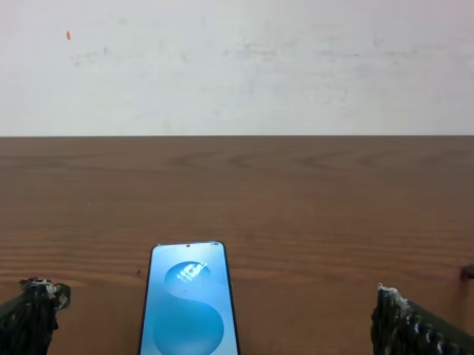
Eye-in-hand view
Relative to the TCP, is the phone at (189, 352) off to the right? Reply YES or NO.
NO.

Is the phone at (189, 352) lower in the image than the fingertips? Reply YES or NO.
YES.

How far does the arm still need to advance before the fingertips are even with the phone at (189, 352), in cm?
10.4

